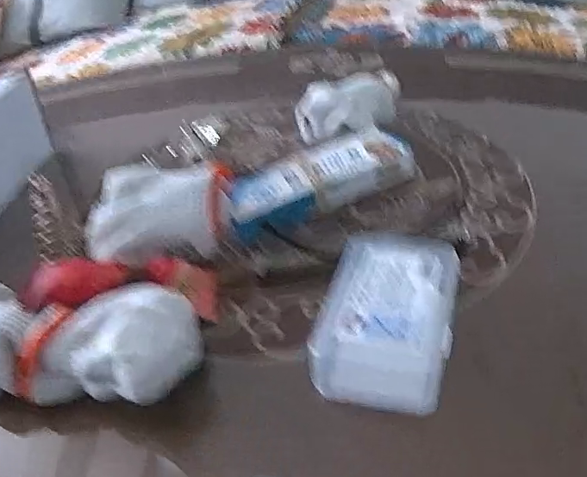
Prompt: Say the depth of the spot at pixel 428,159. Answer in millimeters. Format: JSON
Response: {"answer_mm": 417}

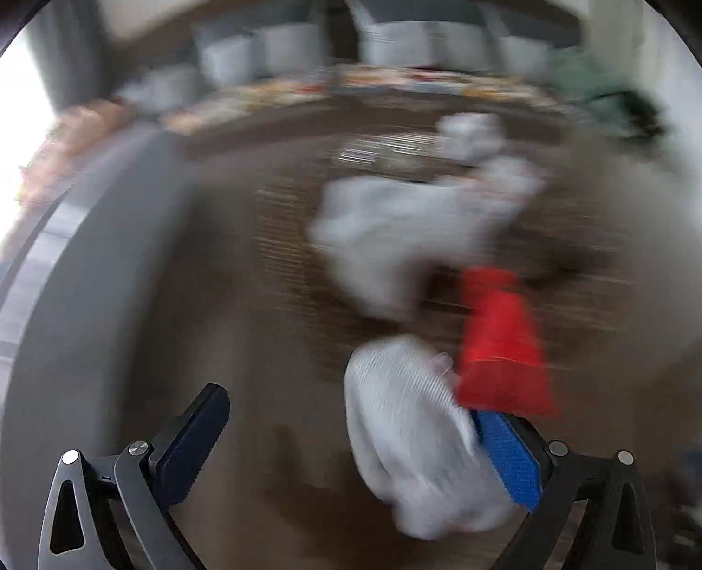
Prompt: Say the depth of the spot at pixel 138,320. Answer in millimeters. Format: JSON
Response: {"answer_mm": 194}

